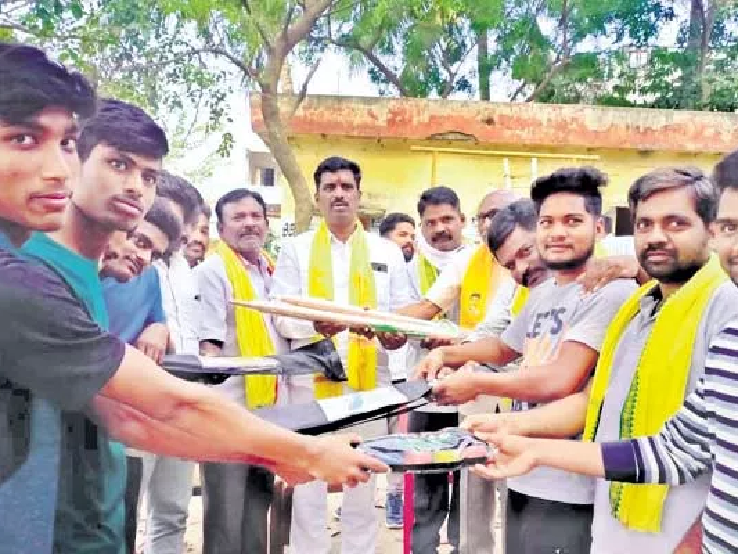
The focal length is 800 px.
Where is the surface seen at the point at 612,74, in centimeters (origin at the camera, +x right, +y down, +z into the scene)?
(331, -275, 1085)

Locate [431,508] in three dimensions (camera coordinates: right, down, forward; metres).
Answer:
(0.27, 1.01, 3.49)

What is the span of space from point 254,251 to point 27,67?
1900 mm

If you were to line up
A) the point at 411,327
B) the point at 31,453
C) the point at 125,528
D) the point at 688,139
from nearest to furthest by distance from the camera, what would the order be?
the point at 31,453 < the point at 125,528 < the point at 411,327 < the point at 688,139

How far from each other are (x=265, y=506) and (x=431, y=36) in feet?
30.5

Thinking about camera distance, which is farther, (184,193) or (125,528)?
(184,193)

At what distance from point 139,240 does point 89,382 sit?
0.51 meters

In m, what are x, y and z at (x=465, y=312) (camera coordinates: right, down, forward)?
(0.44, 0.16, 3.62)

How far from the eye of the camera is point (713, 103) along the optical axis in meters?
8.84

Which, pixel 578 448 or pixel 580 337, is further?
pixel 580 337

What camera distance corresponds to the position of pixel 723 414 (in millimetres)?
1654

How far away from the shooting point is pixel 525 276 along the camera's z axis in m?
2.98

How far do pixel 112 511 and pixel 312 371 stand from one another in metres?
1.19

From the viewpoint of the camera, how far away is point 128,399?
1497mm

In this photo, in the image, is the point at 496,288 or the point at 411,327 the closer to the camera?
the point at 411,327

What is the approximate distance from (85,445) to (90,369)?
213 mm

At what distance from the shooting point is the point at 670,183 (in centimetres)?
197

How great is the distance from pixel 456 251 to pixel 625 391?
2.22m

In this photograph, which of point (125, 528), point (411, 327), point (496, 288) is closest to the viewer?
point (125, 528)

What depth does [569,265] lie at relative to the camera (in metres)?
2.43

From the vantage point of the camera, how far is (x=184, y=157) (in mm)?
4686

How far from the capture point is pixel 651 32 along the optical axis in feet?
33.3

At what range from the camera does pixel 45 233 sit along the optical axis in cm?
152
